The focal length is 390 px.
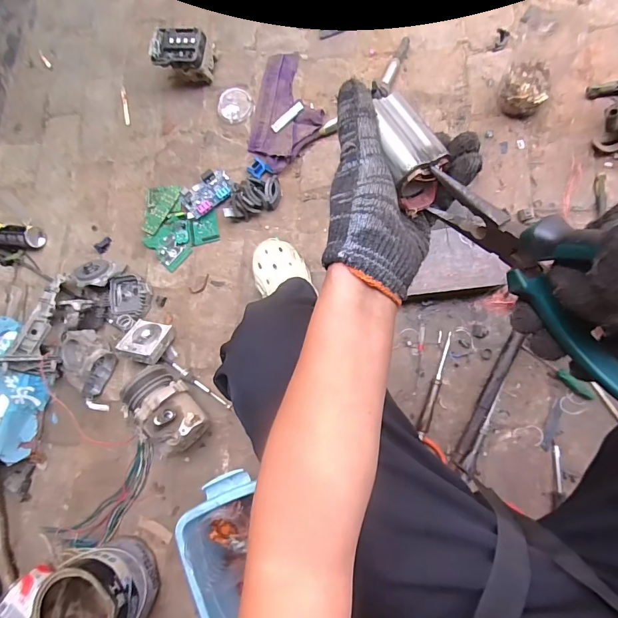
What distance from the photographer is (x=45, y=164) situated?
972mm

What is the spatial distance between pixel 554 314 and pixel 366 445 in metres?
0.146

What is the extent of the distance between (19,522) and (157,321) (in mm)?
561

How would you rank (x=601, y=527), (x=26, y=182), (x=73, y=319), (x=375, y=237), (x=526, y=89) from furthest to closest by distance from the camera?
(x=26, y=182)
(x=73, y=319)
(x=526, y=89)
(x=601, y=527)
(x=375, y=237)

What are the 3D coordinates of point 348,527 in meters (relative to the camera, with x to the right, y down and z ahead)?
(0.028, 0.155, 0.274)

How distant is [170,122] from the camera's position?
0.921 meters

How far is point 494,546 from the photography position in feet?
1.184

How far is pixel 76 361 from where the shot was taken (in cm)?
86.3

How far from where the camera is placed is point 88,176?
3.131 feet

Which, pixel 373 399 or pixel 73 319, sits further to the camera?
pixel 73 319

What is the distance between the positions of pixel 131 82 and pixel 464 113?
30.79 inches

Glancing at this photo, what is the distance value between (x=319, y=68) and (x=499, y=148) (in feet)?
1.390

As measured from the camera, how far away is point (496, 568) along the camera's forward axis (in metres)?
0.348

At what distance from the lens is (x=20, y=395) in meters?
0.863

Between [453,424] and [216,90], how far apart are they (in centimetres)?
89.6

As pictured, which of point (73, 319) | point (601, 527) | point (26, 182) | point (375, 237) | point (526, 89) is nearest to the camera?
point (375, 237)

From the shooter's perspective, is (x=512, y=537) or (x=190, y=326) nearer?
(x=512, y=537)

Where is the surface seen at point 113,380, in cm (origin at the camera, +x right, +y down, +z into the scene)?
(-45.5, 16.6, 90.0)

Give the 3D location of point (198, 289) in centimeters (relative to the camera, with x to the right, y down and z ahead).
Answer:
(-25.0, -4.4, 87.1)

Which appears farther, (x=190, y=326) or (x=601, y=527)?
(x=190, y=326)

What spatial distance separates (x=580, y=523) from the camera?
1.237 ft

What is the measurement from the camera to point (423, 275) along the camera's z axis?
0.723 metres

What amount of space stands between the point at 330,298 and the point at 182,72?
34.35 inches
